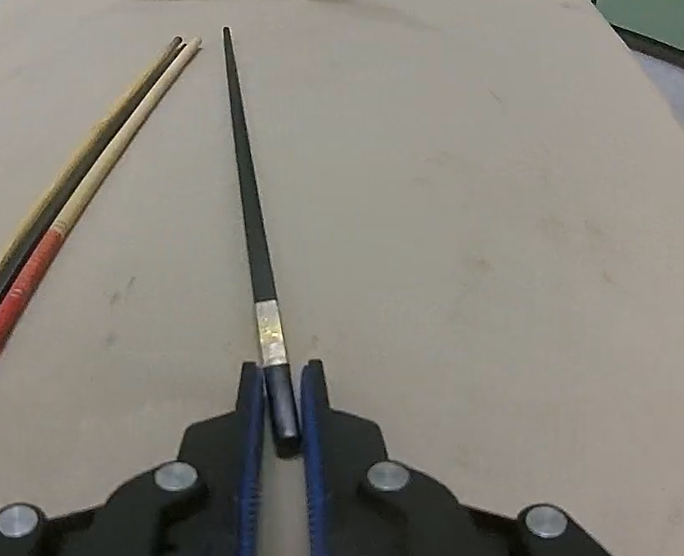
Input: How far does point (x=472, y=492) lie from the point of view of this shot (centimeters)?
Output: The camera is 11.1 centimeters from point (x=472, y=492).
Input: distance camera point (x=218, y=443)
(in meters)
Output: 0.092 meters or so.
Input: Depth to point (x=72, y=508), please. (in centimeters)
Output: I'd estimate 10.4 centimeters.
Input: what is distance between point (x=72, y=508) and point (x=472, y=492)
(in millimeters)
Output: They're about 97 millimeters apart.
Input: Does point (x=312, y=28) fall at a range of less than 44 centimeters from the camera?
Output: yep
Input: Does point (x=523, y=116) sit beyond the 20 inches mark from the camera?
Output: nope
